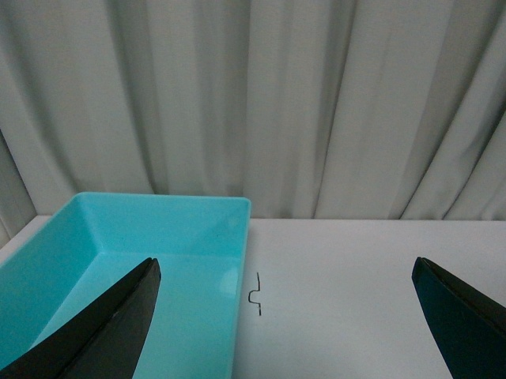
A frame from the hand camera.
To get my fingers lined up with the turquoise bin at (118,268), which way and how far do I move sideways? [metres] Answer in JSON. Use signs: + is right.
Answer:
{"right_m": -0.199}
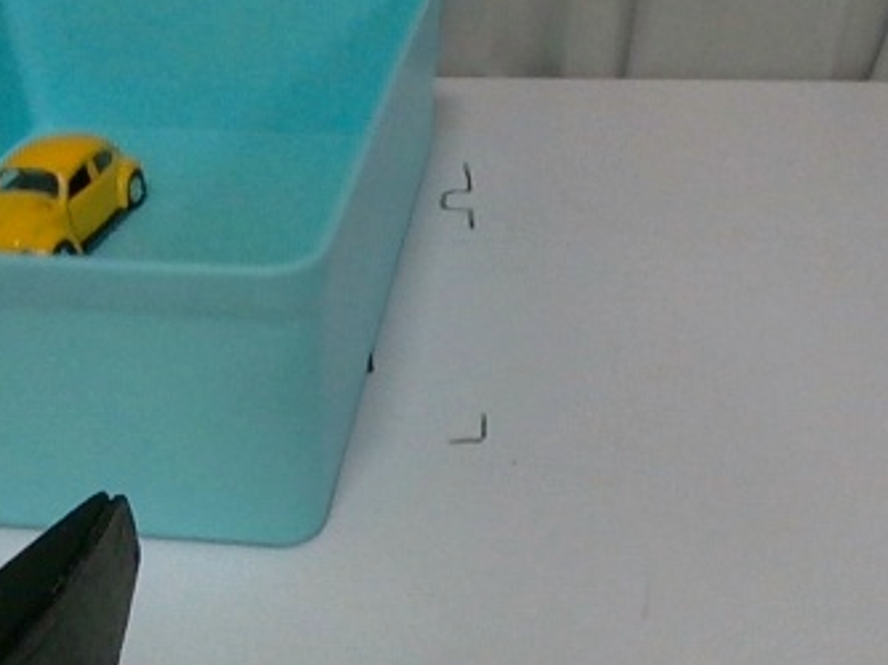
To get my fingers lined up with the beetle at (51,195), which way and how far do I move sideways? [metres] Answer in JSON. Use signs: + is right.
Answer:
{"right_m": -0.181}
